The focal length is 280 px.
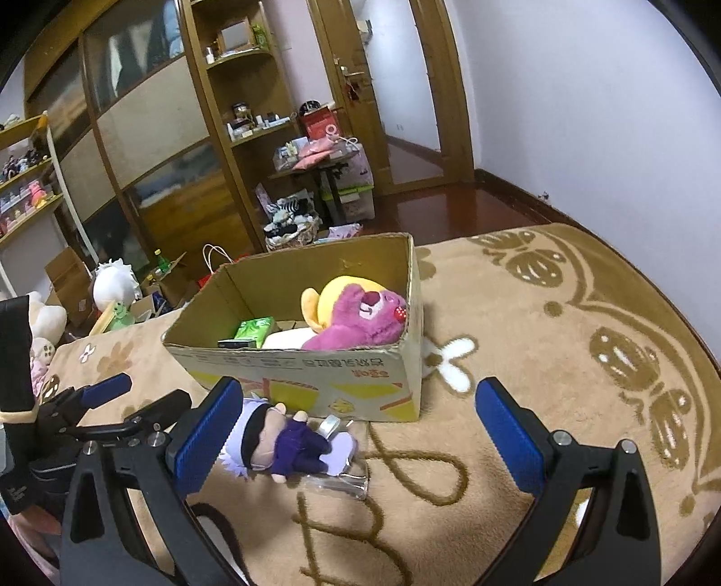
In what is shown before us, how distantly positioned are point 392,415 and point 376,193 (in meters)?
1.89

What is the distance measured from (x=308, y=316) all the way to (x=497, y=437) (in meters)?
0.21

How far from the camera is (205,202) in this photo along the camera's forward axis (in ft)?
4.13

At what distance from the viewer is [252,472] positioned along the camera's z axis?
0.22 metres

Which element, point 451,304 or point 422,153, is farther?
point 422,153

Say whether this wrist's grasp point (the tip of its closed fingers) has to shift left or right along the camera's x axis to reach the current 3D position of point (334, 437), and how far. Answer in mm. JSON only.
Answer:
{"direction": "left", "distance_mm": 24}

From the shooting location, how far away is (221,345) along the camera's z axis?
0.912 feet

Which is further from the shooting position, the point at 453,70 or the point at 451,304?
the point at 453,70

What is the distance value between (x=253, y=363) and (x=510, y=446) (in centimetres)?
18.6

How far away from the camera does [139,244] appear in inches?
52.16

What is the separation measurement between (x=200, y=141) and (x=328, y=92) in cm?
89.7

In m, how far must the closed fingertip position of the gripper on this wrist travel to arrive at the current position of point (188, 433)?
0.08

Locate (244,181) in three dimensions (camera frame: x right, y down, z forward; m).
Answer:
(-0.557, -0.567, 1.174)

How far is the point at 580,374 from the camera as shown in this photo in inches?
7.95

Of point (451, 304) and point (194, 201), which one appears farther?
point (194, 201)

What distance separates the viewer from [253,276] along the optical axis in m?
0.34

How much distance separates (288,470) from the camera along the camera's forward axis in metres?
0.20

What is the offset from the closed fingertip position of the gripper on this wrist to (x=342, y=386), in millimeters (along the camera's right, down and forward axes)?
(-14, 30, 75)

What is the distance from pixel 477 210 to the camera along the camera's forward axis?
1553 millimetres

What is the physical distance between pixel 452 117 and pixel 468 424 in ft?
6.71

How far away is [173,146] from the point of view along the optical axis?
97.6cm

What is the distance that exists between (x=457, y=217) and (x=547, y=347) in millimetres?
1457

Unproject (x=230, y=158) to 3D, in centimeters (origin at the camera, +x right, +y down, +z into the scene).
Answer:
(-60.3, -65.4, 107.4)

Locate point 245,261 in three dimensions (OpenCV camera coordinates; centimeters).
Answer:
(-14.1, -4.7, 32.1)

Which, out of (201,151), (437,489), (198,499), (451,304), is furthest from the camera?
(201,151)

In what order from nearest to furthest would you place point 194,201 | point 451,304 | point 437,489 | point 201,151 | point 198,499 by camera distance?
point 437,489, point 198,499, point 451,304, point 201,151, point 194,201

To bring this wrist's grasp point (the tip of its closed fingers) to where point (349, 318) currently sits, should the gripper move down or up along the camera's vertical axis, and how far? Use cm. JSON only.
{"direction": "up", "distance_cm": 2.1}
